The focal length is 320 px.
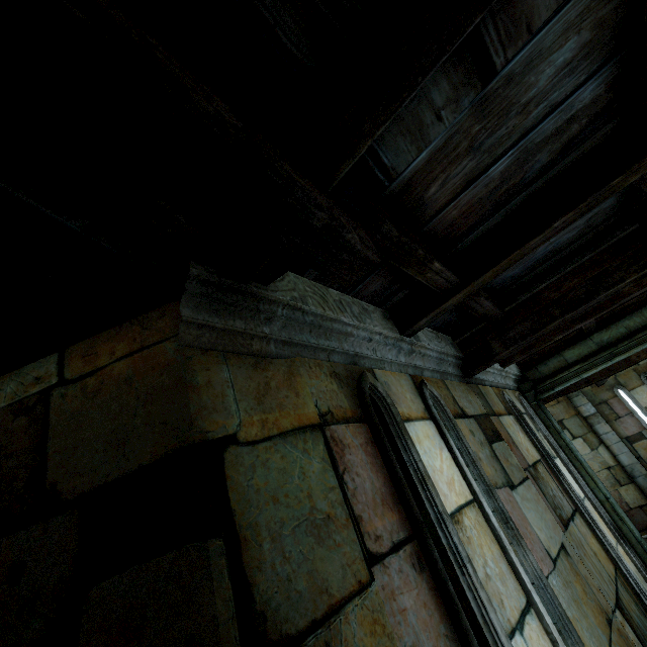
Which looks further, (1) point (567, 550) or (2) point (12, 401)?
(1) point (567, 550)

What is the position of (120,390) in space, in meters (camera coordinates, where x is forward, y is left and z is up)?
(1.53, 0.96, -0.32)

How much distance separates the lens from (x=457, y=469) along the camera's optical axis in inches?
99.7

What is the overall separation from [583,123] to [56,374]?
3.39 metres

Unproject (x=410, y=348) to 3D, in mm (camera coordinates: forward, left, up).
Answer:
(3129, -846, -240)

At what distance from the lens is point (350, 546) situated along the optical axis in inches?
56.2

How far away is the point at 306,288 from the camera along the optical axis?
223 centimetres

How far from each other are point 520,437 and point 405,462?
10.0ft

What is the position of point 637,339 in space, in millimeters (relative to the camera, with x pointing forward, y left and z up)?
(5379, -5219, -261)

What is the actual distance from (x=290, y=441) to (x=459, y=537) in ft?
4.09

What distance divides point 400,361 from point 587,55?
2.24 m

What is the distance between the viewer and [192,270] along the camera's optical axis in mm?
1528

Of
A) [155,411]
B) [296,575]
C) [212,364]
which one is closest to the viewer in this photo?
[296,575]

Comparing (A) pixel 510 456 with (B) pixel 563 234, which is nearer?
(B) pixel 563 234

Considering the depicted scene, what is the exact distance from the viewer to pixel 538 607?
81.4 inches

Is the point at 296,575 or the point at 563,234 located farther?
the point at 563,234

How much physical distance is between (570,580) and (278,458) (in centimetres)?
301

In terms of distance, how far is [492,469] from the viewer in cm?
301

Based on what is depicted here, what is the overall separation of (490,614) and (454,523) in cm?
44

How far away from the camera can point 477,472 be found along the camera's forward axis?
270 cm

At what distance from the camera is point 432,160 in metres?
1.86

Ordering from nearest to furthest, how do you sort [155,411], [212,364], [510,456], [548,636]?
[155,411] < [212,364] < [548,636] < [510,456]

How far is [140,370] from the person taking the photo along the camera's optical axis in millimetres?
1562
